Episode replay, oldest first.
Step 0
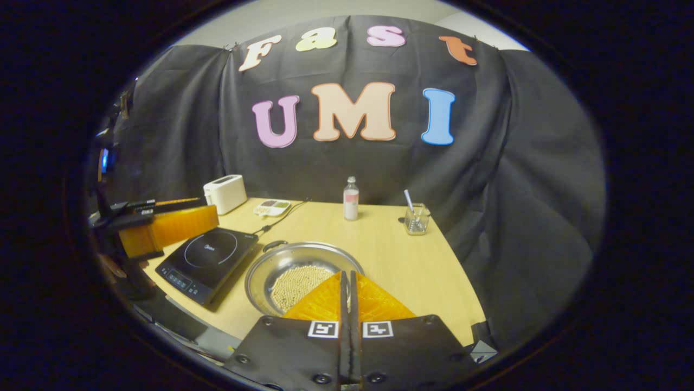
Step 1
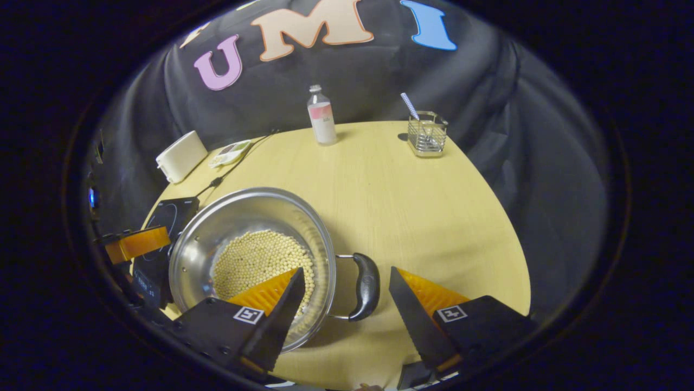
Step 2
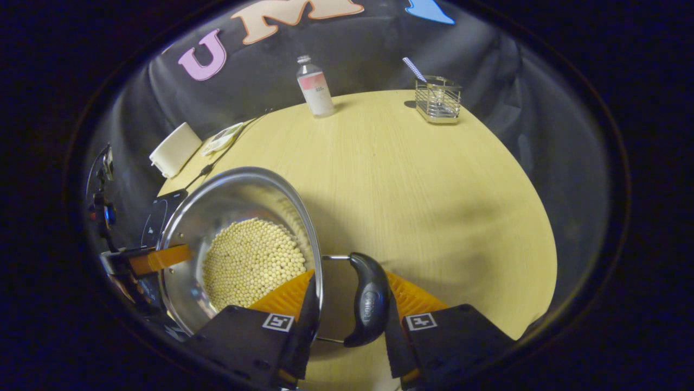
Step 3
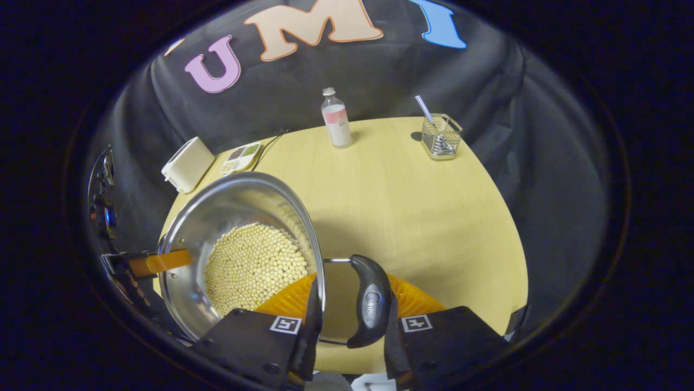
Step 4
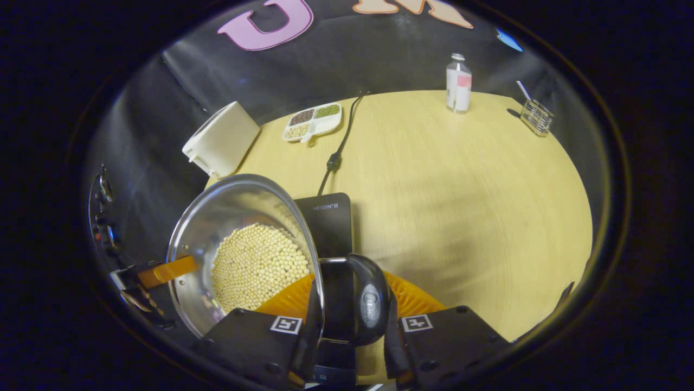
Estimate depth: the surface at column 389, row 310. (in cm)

8.3 cm

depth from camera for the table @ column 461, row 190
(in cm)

22.6 cm

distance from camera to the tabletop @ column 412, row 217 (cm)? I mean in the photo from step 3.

31.7 cm

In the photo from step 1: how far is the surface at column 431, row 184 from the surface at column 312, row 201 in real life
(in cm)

23.8 cm

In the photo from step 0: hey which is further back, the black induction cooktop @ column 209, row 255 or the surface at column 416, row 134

The surface at column 416, row 134

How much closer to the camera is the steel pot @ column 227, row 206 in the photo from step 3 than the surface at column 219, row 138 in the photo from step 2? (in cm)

23.4 cm

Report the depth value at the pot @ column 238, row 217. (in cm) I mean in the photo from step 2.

21.7 cm

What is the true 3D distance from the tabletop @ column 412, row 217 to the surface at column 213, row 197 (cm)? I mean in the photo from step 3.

33.8 cm

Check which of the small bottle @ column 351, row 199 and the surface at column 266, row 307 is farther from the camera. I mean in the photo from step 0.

The small bottle @ column 351, row 199

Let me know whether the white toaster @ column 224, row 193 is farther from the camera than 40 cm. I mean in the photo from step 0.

Yep

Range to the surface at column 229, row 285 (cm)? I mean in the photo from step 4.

16.9 cm

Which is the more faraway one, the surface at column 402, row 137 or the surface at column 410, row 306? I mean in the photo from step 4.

The surface at column 402, row 137

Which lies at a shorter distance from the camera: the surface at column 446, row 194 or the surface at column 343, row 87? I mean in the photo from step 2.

The surface at column 446, row 194

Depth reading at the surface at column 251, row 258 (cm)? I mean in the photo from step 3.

18.6 cm

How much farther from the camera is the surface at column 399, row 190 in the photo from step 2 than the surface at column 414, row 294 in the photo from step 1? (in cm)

12.6 cm

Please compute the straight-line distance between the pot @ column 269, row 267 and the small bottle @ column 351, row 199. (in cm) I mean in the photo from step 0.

41.5 cm

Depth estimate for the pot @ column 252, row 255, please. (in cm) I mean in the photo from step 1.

23.9 cm

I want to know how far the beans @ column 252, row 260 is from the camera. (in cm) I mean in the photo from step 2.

18.6 cm

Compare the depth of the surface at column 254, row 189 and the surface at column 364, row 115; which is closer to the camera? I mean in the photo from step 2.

The surface at column 254, row 189

